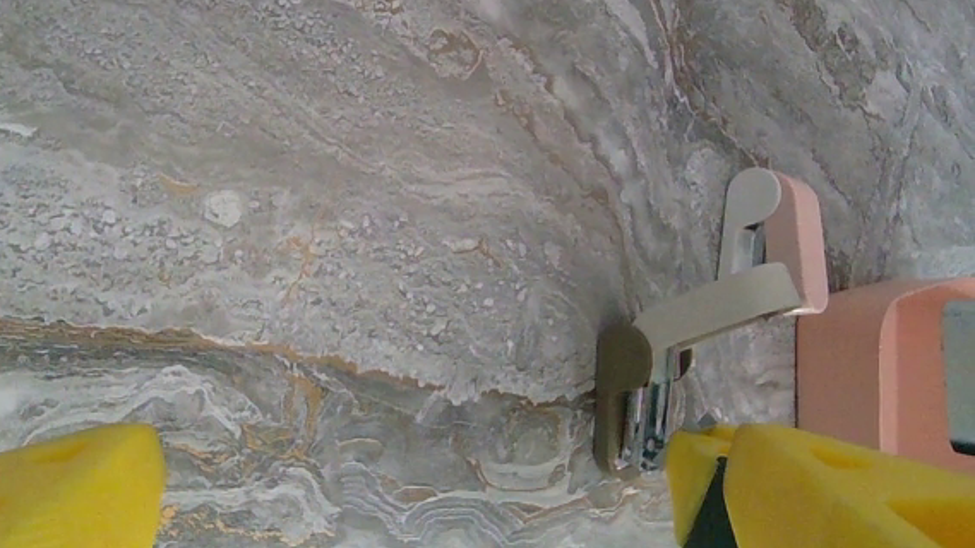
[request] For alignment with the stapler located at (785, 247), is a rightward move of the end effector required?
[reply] yes
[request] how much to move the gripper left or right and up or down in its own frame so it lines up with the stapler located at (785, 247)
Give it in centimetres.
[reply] 15.0 cm right, 7.0 cm down
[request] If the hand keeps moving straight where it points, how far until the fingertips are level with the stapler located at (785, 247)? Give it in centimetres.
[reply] 19.1 cm
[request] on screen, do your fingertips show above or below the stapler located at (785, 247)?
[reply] below
